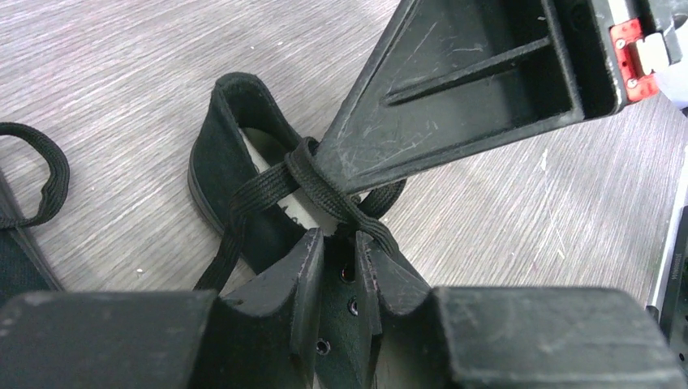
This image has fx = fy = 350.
### So how far away from us is the shoe at <27, 275> in this picture? Round it.
Around 13 cm.

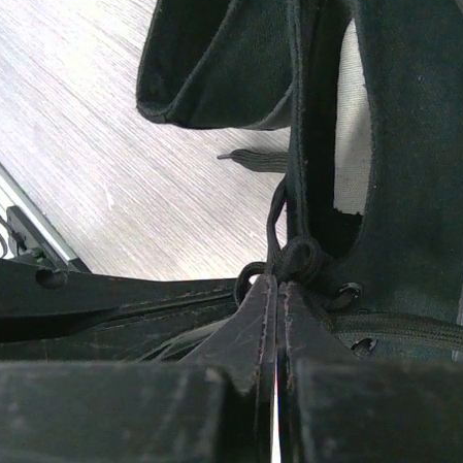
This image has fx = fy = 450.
### So how far away from us is the shoe at <386, 262> in this picture? Round it.
Around 16 cm.

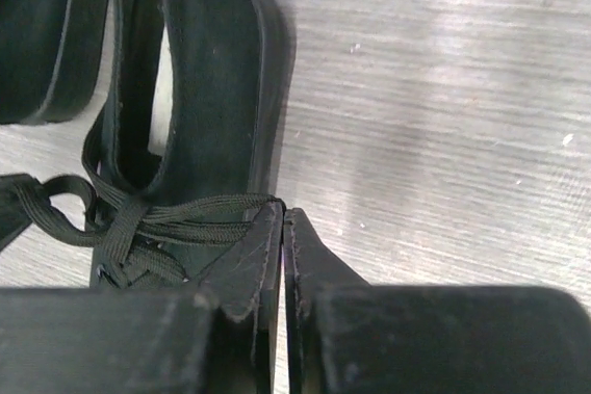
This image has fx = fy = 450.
### So how far away from us is the shoe at <7, 55> in this picture? Round it.
Around 22 cm.

